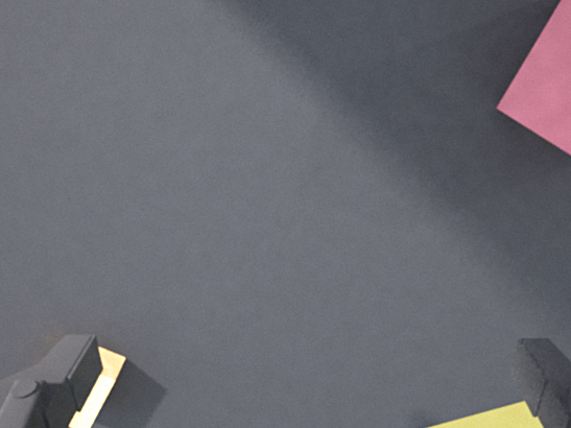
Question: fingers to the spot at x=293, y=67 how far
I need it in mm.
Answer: 101 mm in a straight line.

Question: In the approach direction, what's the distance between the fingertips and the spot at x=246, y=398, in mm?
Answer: 83 mm in the pointing direction.

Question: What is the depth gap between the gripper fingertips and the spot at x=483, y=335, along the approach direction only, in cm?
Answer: Approximately 8.5 cm.

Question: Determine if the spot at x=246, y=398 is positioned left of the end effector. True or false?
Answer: True.

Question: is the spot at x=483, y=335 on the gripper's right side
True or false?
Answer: True.

